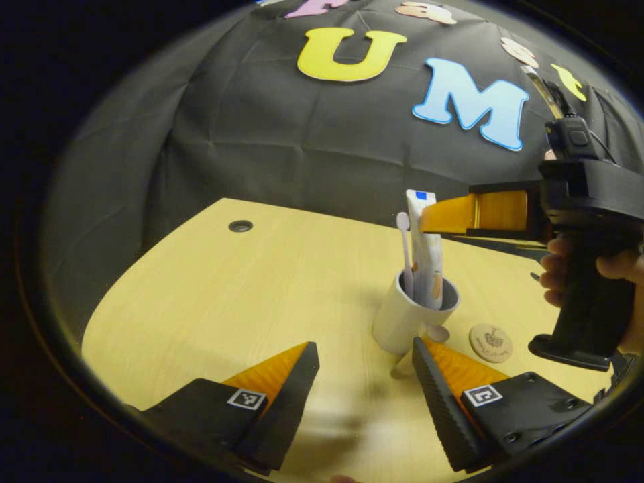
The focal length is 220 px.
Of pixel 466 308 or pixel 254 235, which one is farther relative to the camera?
pixel 254 235

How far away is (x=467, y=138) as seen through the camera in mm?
462

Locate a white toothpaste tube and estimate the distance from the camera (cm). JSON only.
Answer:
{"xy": [426, 261], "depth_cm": 20.5}

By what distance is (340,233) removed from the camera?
51.2 cm

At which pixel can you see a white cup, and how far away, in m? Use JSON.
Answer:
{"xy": [398, 322], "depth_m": 0.211}

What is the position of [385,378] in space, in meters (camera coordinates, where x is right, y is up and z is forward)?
(0.066, -0.181, 0.194)

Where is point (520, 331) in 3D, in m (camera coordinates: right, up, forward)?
(0.372, -0.200, 0.243)

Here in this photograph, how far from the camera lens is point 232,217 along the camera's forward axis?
520mm

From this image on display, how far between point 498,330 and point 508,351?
55 millimetres

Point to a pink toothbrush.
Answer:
(404, 245)

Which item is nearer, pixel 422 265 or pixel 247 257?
pixel 422 265

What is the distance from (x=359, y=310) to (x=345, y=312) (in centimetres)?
2.1

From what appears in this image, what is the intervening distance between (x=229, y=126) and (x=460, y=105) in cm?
72.4

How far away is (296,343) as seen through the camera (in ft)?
0.764

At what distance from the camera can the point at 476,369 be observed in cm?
7.3

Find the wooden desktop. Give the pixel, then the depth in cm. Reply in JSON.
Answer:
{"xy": [251, 295], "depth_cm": 29.7}

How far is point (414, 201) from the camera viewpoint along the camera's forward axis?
21.7cm

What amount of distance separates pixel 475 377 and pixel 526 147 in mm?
826

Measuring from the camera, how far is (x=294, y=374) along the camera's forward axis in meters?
0.096

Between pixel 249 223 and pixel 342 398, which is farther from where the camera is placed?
pixel 249 223

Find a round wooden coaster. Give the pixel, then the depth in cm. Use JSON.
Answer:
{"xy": [491, 343], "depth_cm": 23.1}

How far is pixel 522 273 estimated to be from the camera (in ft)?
1.435
